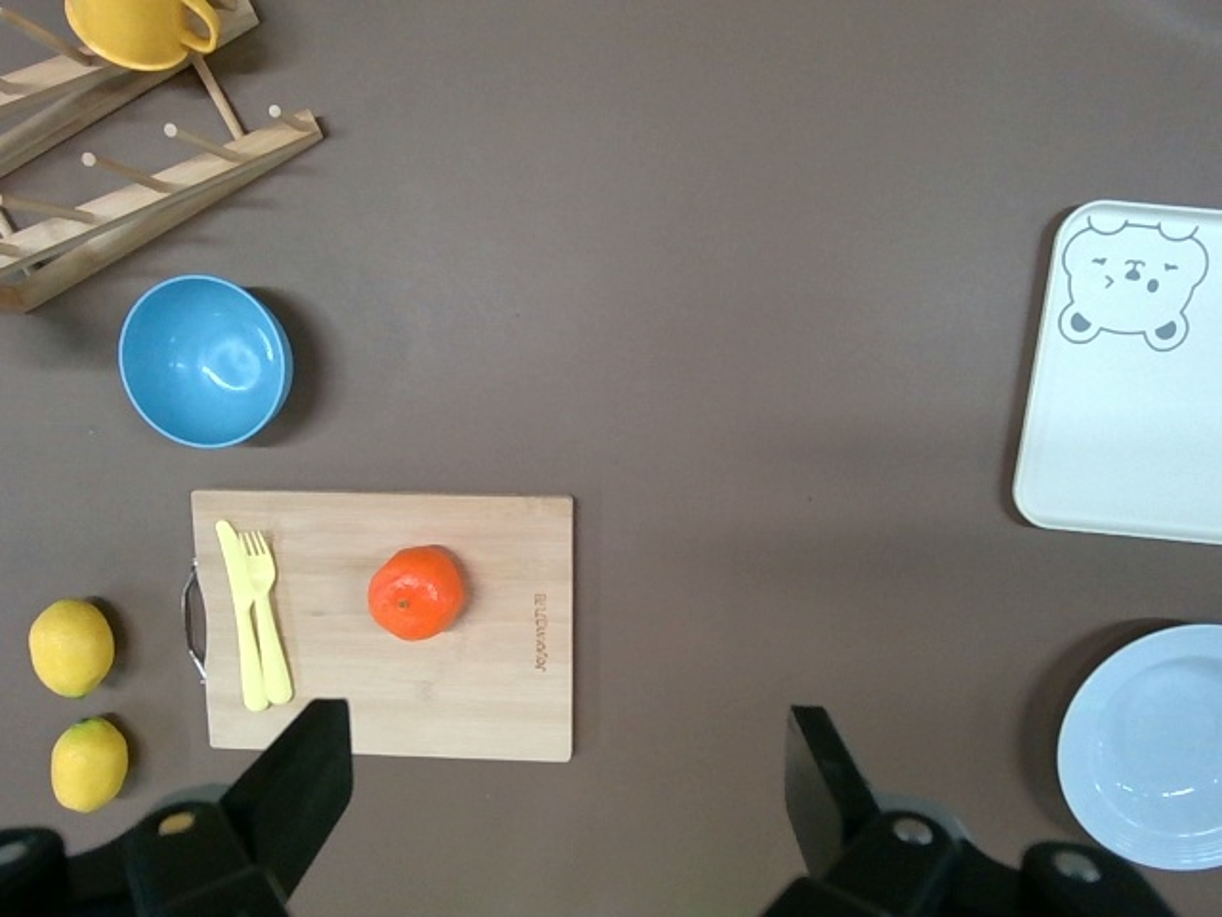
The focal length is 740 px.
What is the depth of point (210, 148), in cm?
54.5
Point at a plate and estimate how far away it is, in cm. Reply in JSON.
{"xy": [1138, 753], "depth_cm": 64.3}
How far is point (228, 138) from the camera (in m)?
0.602
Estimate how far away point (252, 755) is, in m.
0.678
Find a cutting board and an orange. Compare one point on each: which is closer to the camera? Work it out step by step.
Cutting board: pixel (482, 688), depth ≈ 65.2 cm
Orange: pixel (417, 591), depth ≈ 58.5 cm
Comparison: 58.5 < 65.2
Answer: orange
